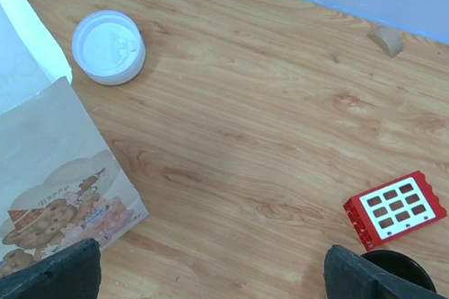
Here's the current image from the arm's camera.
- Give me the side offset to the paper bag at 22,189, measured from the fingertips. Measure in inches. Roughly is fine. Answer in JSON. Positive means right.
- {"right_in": -5}
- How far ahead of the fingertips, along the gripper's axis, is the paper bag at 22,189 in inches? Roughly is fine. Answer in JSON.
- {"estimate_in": 4}
